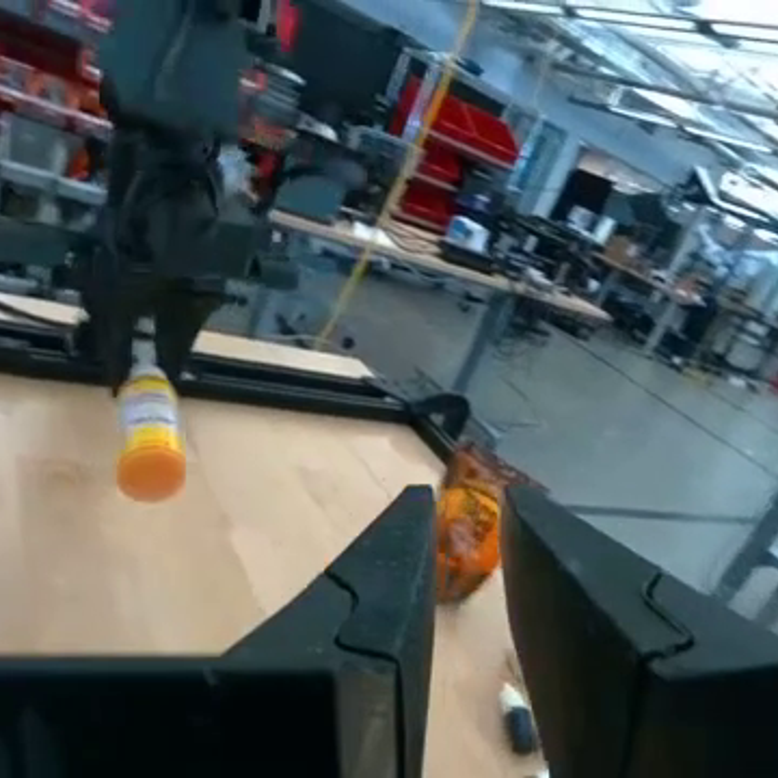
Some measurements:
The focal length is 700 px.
How far must the end effector move forward until its tips are level with the bottle seen at <150, 472>? [millimetres]
Answer:
231 mm
Is the bottle seen at <150, 472> left or right of the robot hand?
Answer:
left
